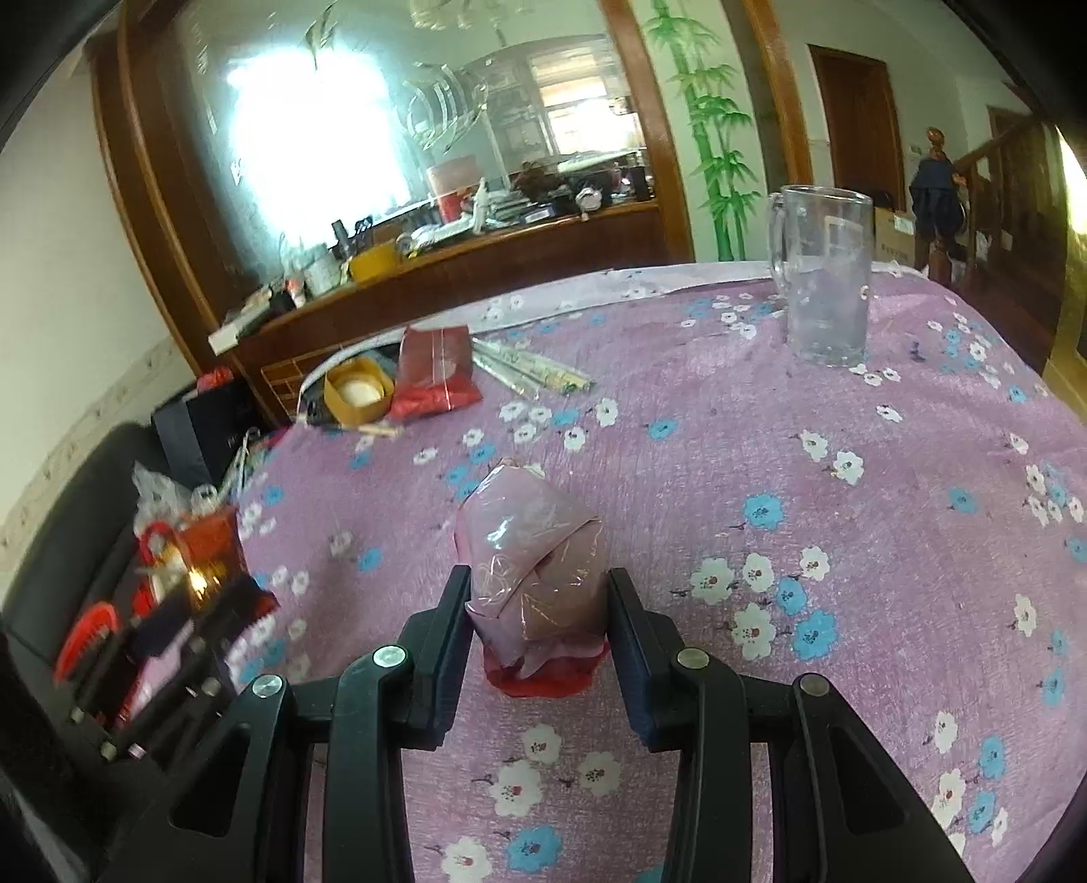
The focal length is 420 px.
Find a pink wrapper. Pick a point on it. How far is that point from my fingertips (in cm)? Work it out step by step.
Where the fingertips would meet: pixel (539, 584), depth ~ 12.9 cm
Pink wrapper: pixel (530, 544), depth ~ 10.7 cm
Forward = object depth - fingertip depth = 10.7 - 12.9 = -2.2 cm
Right of the fingertips ~ -0.3 cm
Down from the fingertips ~ -1.7 cm
Total distance = sqrt(forward**2 + right**2 + down**2) = sqrt((-2.2)**2 + (-0.3)**2 + (-1.7)**2) = 2.8 cm
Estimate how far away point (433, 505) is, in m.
0.288
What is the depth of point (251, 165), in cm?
72.5
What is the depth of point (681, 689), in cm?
7.0
